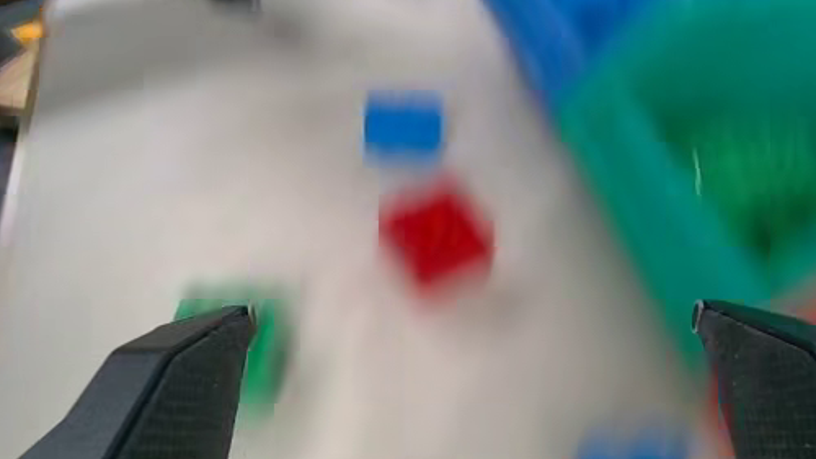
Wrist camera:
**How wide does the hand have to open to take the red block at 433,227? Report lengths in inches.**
1.4 in.

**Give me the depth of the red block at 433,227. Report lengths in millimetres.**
243 mm.

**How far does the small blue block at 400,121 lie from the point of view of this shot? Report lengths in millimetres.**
298 mm.

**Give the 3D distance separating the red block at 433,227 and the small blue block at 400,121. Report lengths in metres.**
0.078 m.

